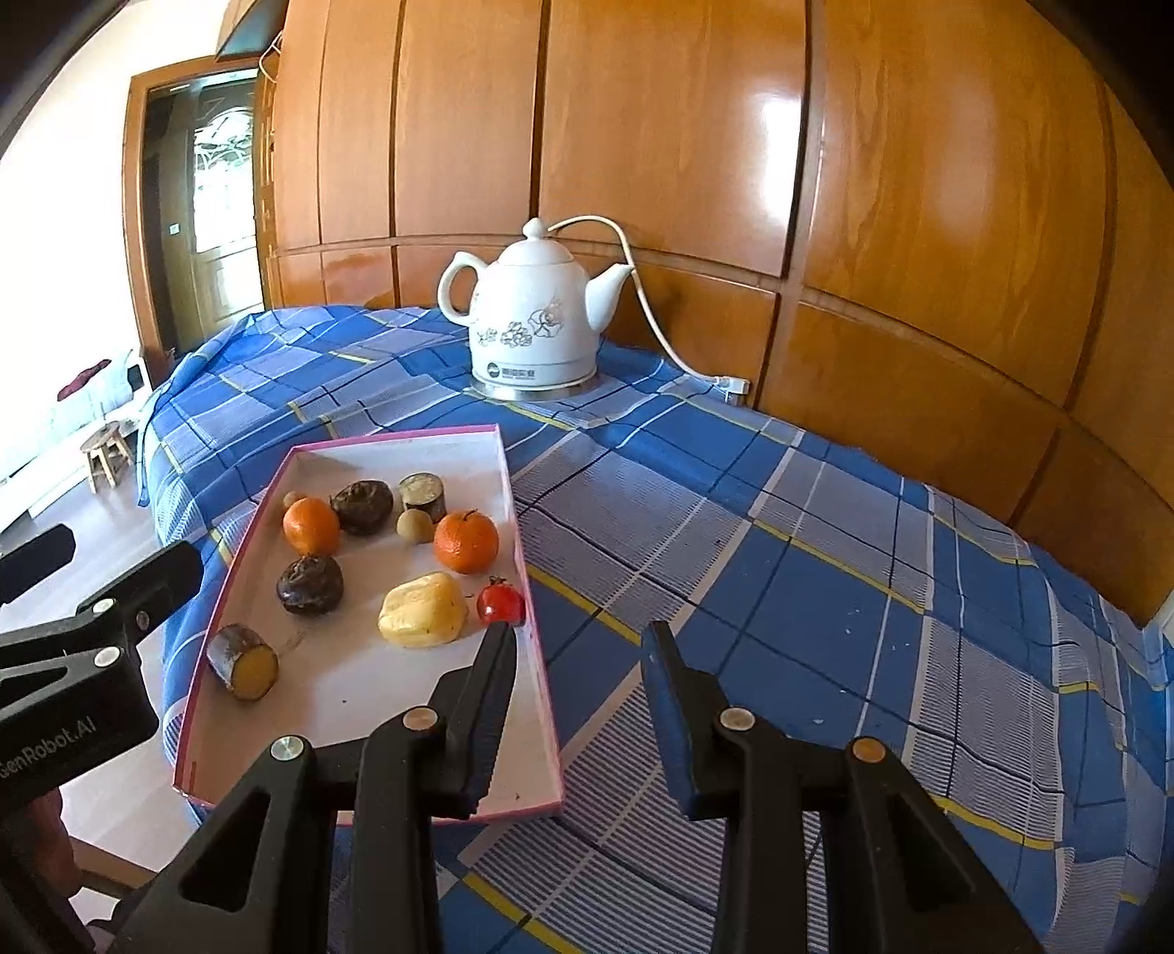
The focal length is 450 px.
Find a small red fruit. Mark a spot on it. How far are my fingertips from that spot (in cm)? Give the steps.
Where the fingertips would meet: pixel (581, 637), depth ≈ 12.9 cm
Small red fruit: pixel (500, 602), depth ≈ 23.5 cm
Ahead = object depth - fingertip depth = 23.5 - 12.9 = 10.6 cm
Right of the fingertips ≈ -4.2 cm
Down from the fingertips ≈ 1.1 cm
Distance = √(ahead² + right² + down²) = √(10.6² + (-4.2)² + 1.1²) = 11.5 cm
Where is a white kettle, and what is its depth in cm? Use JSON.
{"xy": [531, 315], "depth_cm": 42.8}
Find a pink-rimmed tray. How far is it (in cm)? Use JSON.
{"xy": [547, 734], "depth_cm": 17.6}
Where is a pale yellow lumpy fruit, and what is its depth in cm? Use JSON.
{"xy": [424, 610], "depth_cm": 21.5}
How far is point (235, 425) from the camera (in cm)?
44.2
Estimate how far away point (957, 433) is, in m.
0.382
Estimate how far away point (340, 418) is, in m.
0.417
